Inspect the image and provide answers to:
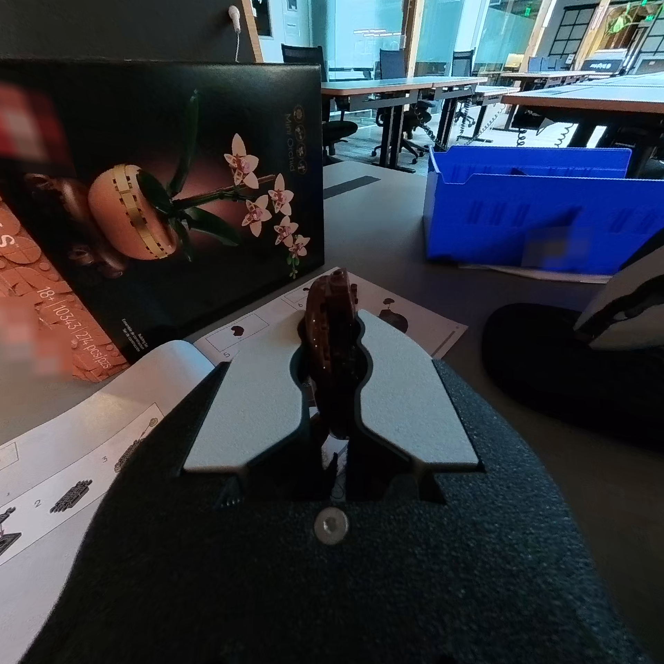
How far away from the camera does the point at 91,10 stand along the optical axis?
213 mm

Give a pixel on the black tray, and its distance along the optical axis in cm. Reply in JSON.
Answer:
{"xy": [560, 366], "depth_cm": 21.7}

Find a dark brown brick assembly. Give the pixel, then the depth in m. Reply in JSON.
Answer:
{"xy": [330, 305], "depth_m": 0.112}

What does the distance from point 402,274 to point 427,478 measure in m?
0.313

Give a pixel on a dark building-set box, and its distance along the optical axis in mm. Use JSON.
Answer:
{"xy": [162, 197], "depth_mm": 197}

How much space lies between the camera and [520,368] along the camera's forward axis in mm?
219

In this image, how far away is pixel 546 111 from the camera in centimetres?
130.9

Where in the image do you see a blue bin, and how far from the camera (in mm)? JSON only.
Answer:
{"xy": [538, 208], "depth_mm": 292}

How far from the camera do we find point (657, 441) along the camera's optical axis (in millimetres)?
181

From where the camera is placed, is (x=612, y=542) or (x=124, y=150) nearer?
(x=612, y=542)

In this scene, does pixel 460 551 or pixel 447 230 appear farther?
pixel 447 230

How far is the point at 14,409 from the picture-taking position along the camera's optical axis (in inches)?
8.20

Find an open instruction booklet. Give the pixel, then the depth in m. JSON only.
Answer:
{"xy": [244, 334], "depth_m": 0.268}

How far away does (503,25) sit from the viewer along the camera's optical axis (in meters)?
4.925

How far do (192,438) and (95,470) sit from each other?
0.551 feet

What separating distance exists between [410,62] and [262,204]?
480.9 centimetres

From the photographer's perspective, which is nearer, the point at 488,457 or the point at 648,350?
the point at 488,457

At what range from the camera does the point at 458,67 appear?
15.177ft

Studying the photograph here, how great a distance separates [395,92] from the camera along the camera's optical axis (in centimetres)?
247.7

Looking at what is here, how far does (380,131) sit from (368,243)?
17.183 ft

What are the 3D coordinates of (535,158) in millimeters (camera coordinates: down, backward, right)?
(-263, -424, 310)

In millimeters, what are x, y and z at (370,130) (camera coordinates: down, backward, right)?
(-3333, -4610, 632)
